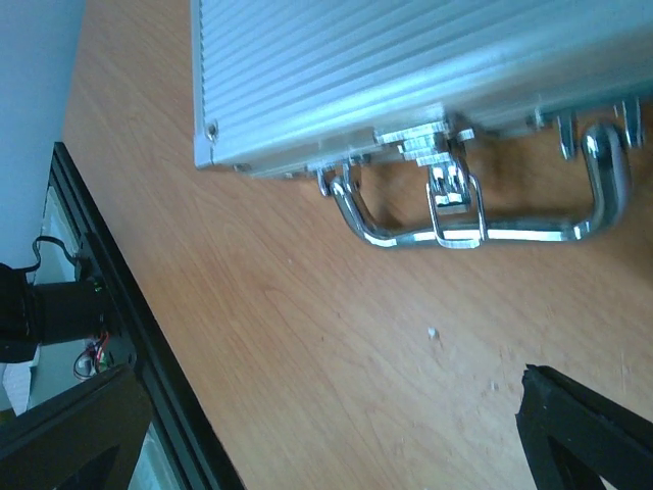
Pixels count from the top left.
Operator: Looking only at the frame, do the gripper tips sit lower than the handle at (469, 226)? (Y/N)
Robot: Y.
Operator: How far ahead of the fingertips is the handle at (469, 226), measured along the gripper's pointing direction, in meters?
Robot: 0.064 meters.
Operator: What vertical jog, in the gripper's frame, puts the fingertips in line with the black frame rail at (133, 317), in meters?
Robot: 0.167 meters down.
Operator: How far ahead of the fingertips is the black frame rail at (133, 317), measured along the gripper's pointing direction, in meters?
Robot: 0.251 meters.
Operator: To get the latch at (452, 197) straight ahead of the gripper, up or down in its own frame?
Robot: Up.
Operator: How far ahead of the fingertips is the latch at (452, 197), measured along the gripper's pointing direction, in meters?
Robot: 0.066 meters.
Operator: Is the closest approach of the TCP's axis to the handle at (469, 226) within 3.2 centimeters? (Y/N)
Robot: N.
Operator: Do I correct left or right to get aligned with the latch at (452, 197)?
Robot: Right.
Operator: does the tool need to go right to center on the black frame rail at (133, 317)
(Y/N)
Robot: N.
